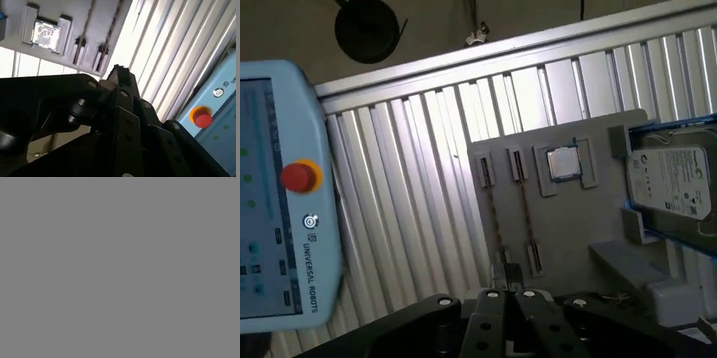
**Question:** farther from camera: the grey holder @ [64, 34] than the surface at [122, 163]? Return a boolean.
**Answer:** true

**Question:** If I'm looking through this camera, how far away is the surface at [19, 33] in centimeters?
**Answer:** 31.0 cm

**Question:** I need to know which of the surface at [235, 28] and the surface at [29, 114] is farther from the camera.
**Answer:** the surface at [235, 28]

